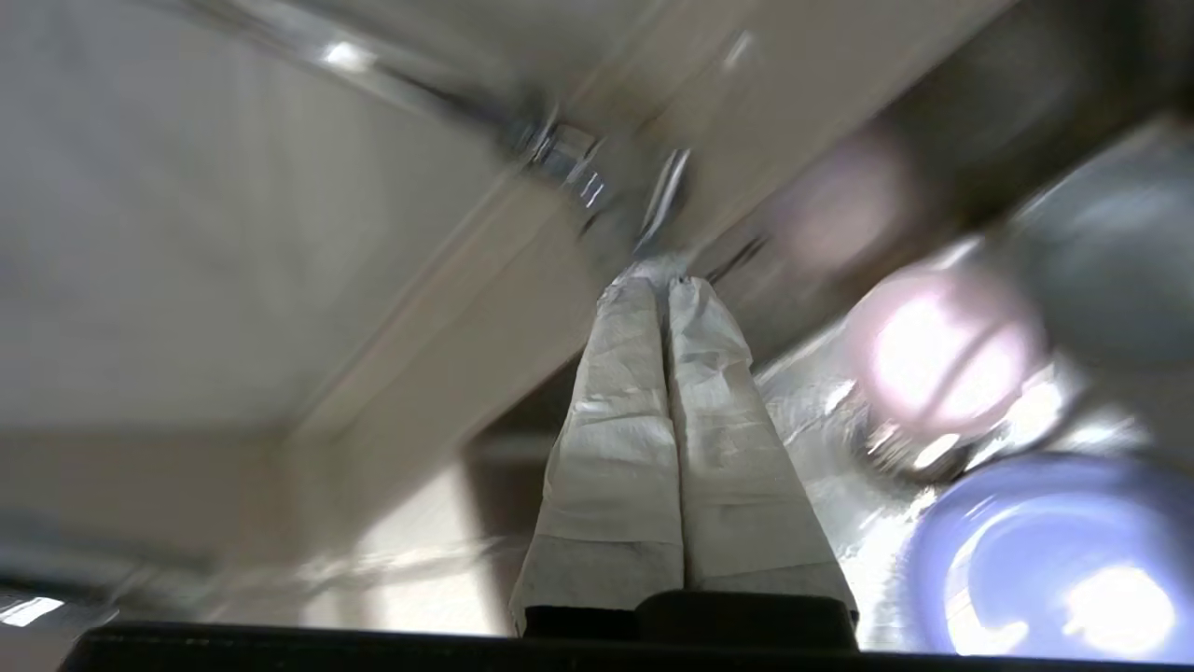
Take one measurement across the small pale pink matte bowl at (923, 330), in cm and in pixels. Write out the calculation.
Real size: about 12.0 cm
Endpoints: (876, 286), (1007, 408)
Apparent size = sqrt((1007 - 876)^2 + (408 - 286)^2) = 179 px
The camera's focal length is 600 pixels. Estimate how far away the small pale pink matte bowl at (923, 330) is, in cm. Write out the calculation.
Distance = focal length * real size / apparent size = 600 * 12.0 / 179 = 40.2 cm
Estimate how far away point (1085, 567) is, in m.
0.367
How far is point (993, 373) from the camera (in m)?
0.411
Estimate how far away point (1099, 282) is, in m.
0.381
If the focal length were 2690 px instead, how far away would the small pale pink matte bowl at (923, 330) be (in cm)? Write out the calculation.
Distance = focal length * real size / apparent size = 2690 * 12.0 / 179 = 180.3 cm
